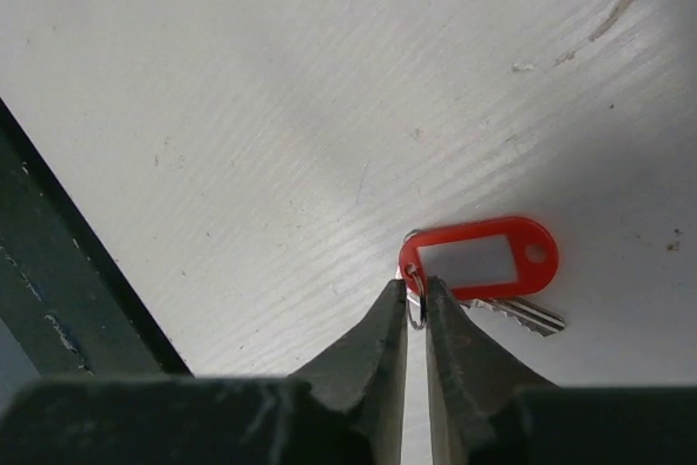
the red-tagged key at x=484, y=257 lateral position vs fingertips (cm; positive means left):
-1.9
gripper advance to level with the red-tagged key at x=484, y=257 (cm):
0.6
